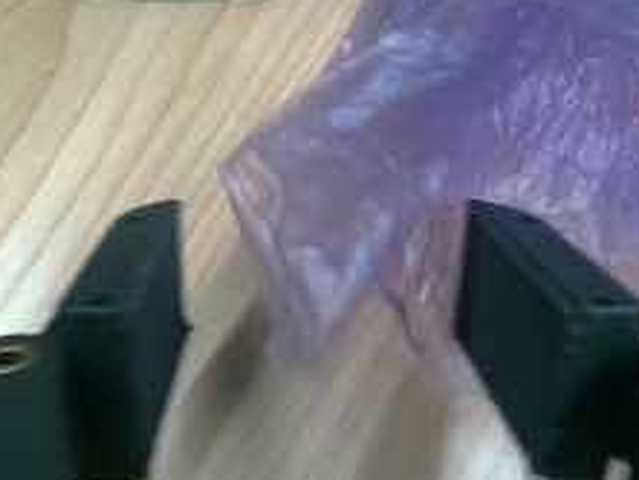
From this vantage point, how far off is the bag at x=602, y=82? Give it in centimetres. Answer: ~14.7 centimetres.
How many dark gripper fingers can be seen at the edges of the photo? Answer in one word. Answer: Two
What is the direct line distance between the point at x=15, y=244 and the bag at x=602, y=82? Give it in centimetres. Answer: ~13.4 centimetres.
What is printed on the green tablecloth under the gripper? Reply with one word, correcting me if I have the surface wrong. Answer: Wood
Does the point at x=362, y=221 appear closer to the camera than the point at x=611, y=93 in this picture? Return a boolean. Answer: True
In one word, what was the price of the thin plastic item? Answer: Unknown
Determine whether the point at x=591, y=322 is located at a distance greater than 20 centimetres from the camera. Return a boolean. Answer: False
